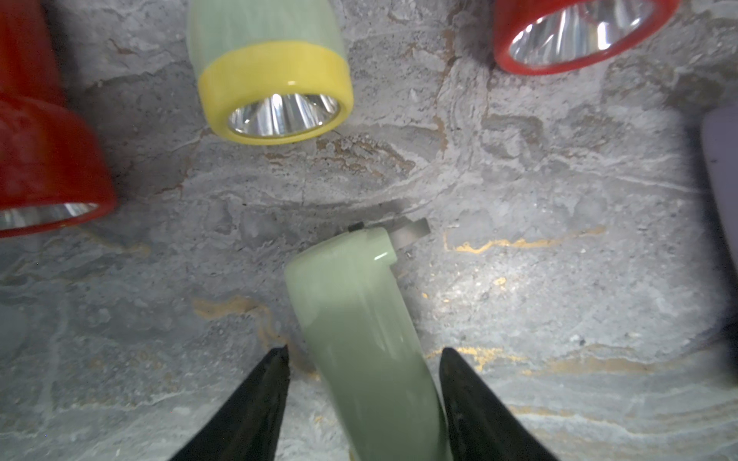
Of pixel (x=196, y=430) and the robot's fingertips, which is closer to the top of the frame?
the robot's fingertips
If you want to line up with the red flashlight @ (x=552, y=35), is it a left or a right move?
right
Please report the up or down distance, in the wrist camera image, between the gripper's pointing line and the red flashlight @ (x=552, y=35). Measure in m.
up: 0.100 m
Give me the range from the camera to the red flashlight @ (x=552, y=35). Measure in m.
0.082 m
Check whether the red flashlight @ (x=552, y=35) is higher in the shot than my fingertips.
yes
